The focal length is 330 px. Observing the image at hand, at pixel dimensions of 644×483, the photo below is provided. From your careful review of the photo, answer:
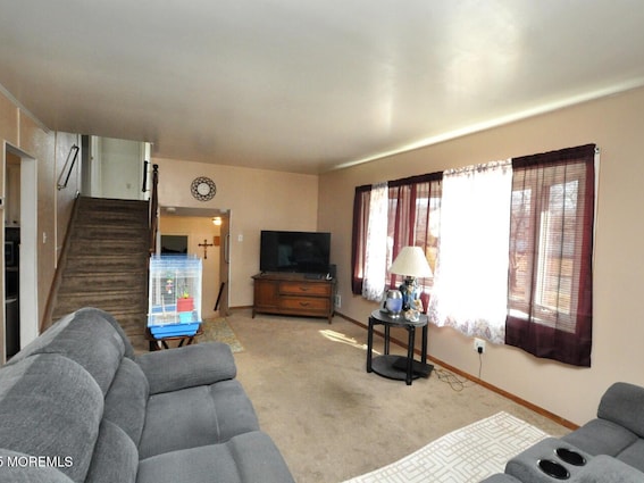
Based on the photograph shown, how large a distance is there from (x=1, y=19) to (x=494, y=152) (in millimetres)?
3563

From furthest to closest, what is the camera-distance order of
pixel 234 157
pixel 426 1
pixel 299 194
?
pixel 299 194
pixel 234 157
pixel 426 1

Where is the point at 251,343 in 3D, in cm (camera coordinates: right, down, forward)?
(-88, 128, 411)

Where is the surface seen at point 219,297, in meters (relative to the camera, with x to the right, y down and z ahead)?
(-1.94, 1.06, 6.25)

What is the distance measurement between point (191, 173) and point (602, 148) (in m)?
5.05

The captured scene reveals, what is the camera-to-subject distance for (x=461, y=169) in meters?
3.32

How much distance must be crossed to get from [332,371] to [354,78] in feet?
8.85

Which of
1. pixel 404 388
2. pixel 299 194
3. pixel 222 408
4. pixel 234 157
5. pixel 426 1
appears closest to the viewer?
pixel 426 1

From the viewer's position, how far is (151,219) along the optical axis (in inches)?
167

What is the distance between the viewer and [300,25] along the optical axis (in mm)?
1676

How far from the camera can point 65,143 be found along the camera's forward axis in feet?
15.1

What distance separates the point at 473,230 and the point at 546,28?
184 centimetres

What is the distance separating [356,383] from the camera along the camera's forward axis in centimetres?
311

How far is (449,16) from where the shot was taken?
1.55 m

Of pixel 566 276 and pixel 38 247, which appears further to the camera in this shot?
pixel 38 247

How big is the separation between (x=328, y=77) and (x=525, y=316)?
2482mm

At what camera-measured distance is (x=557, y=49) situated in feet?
5.88

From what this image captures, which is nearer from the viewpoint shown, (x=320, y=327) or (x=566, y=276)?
(x=566, y=276)

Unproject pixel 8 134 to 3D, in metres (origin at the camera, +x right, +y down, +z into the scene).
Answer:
(-2.62, -0.89, 2.77)

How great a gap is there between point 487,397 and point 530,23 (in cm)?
283

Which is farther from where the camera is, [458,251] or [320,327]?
[320,327]

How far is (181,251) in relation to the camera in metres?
7.34

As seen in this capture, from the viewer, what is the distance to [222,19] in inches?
65.1
